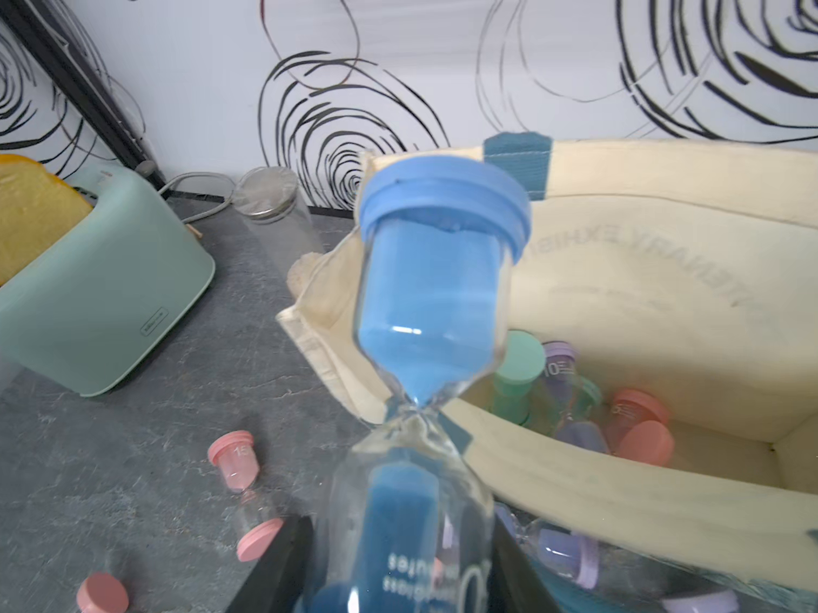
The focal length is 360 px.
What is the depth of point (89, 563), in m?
0.36
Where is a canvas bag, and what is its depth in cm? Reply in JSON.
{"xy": [718, 266], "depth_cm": 21.4}
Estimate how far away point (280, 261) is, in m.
0.42
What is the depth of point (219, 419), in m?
0.41
